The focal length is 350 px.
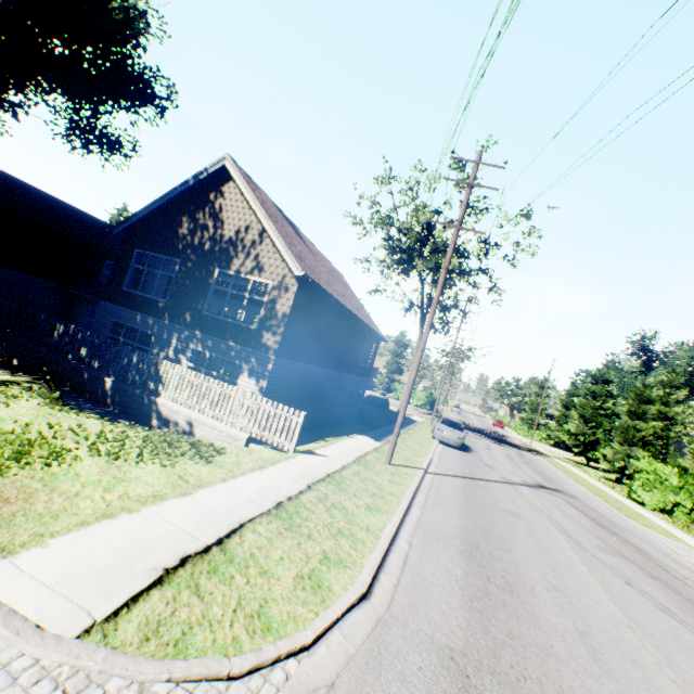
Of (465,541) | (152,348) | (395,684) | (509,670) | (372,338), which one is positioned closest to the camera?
(395,684)

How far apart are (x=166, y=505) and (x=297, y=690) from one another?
3289 mm

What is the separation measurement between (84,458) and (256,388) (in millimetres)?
7504

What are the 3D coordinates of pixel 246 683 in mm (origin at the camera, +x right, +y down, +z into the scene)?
(-901, 3025, 3117)

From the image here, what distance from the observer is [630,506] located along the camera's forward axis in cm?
1959

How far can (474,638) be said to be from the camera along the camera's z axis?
4715 mm

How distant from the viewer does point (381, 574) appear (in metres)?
5.56

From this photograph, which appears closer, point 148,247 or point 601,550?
point 601,550

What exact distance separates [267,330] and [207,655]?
37.6ft

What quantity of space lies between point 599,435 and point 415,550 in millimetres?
42500

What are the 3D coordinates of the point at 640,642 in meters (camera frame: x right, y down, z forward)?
(4.95, 4.99, 5.86)

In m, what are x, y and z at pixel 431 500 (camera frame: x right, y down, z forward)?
(2.44, 4.46, 10.09)

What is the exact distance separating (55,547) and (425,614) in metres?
4.75

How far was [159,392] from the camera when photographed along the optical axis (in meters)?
12.0

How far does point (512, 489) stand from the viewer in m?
14.9

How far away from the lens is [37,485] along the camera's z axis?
5086 mm

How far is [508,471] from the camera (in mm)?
19469

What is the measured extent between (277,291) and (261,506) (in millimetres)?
9387

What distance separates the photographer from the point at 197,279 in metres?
15.4

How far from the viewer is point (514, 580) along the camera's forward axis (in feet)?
22.0

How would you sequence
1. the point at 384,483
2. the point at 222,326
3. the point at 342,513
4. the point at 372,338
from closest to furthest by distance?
the point at 342,513, the point at 384,483, the point at 222,326, the point at 372,338

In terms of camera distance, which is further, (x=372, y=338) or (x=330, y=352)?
(x=372, y=338)

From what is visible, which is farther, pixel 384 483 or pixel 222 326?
pixel 222 326
